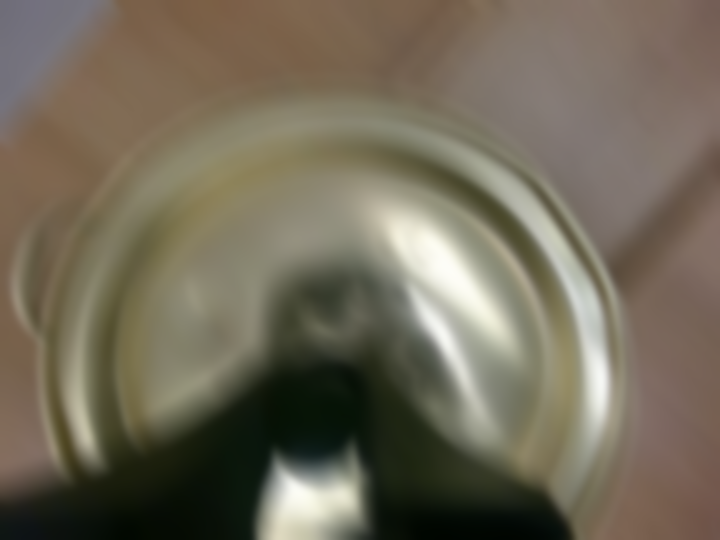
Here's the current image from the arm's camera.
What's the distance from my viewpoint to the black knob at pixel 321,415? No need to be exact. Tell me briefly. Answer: 112mm from the camera.
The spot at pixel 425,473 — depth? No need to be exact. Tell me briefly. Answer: Approximately 65mm.
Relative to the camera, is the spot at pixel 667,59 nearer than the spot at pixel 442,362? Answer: no
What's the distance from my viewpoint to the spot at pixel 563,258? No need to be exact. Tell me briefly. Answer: 124mm.
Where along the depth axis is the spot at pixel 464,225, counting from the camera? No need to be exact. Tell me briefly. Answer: Roughly 131mm.
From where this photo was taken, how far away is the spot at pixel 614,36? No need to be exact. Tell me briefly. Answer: Somewhere near 229mm.
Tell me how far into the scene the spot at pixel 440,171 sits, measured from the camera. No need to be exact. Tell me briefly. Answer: It's 127mm away.
